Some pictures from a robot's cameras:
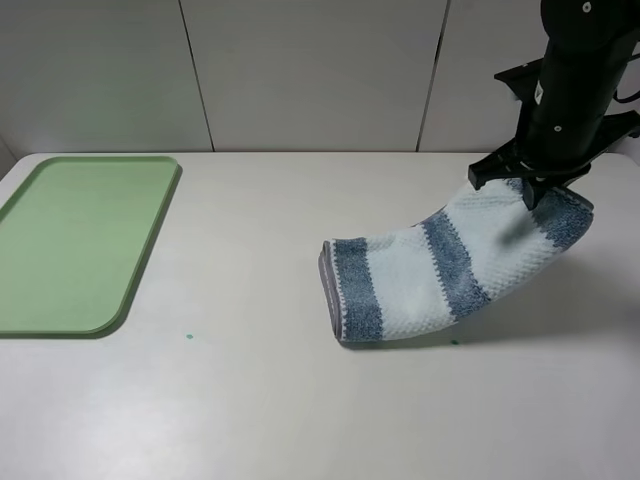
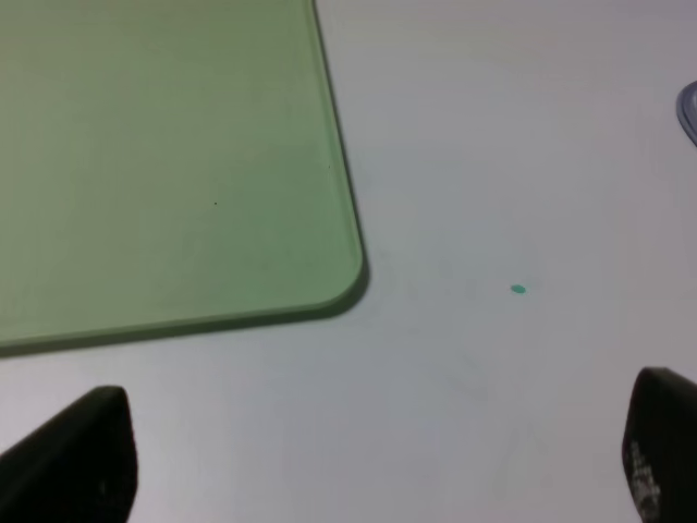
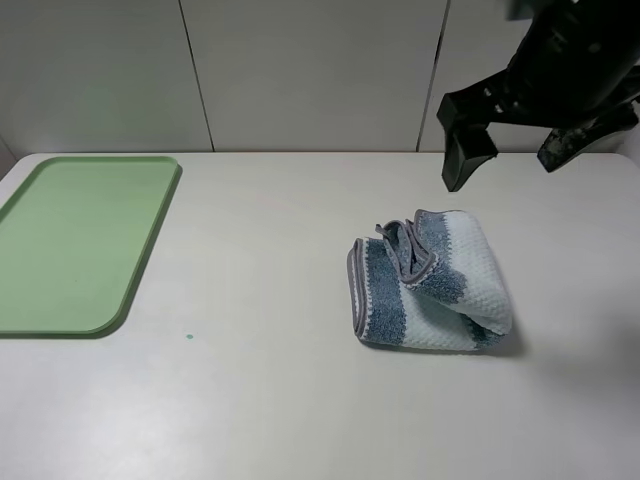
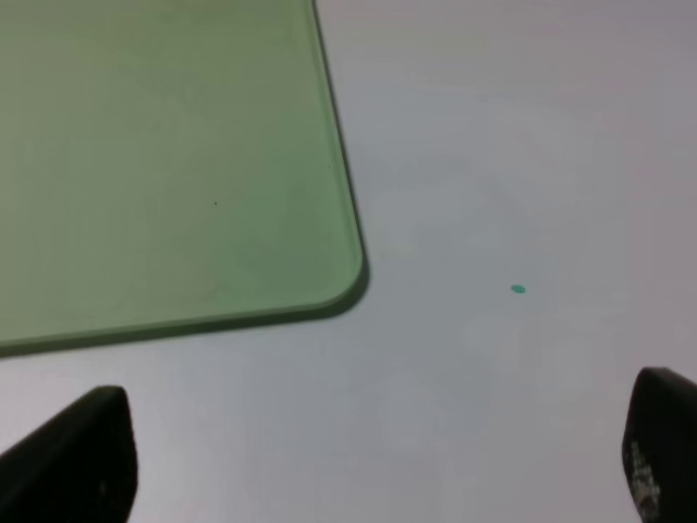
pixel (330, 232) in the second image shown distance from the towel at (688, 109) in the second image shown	283 mm
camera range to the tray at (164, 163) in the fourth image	431 mm
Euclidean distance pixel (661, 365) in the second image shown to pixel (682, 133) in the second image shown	185 mm
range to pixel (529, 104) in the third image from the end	481 mm
